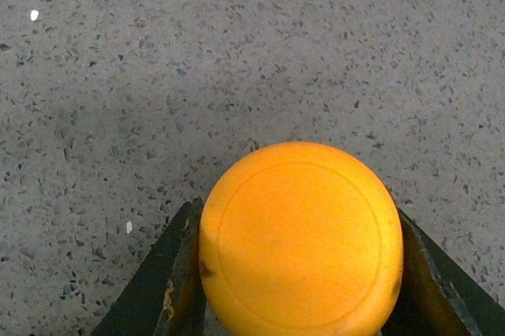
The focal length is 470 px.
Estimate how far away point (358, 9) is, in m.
0.202
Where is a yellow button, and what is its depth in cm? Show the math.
Pixel: (300, 249)
Endpoints: (200, 252), (401, 252)
Size in pixels = 401 − 200 = 201 px
True size ≈ 3.5 cm
Distance = focal length × true size ÷ size in pixels = 470 × 3.5 ÷ 201 = 8.2 cm
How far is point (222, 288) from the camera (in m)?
0.080
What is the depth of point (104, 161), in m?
0.155
